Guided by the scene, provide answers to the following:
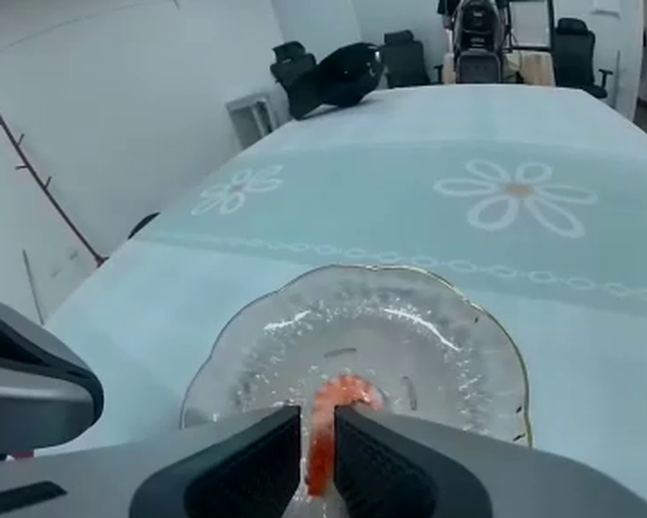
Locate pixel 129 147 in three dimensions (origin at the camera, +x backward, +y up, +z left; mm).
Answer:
(-2134, 1066, 1815)

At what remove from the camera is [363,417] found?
90 millimetres

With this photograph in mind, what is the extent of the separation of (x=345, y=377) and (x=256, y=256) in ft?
0.495

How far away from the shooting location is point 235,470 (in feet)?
0.201

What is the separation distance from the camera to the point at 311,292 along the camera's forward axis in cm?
16.6

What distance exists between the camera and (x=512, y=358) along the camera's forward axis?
9.9 centimetres

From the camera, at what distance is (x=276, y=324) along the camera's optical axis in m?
0.159

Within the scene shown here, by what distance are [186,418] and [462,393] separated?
0.148 metres

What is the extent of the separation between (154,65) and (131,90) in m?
0.371

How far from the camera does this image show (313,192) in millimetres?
319

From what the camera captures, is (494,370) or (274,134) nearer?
(494,370)

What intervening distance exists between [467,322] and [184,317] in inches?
8.05

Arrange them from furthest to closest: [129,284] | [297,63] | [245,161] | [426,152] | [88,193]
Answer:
1. [297,63]
2. [88,193]
3. [245,161]
4. [426,152]
5. [129,284]

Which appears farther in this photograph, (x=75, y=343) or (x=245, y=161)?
(x=245, y=161)

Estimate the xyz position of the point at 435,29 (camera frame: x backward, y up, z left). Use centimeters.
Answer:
(-226.3, 244.3, -117.0)

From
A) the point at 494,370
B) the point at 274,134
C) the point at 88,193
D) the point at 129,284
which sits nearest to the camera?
the point at 494,370

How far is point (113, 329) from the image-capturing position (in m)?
0.220

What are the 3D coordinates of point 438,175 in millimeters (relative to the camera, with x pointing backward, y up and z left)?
(-276, 91, -125)

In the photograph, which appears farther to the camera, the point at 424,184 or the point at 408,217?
the point at 424,184

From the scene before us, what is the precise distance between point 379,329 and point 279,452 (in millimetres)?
80

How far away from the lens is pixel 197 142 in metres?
2.715

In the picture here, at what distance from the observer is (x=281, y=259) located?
0.231 m

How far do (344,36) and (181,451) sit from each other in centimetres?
388.0
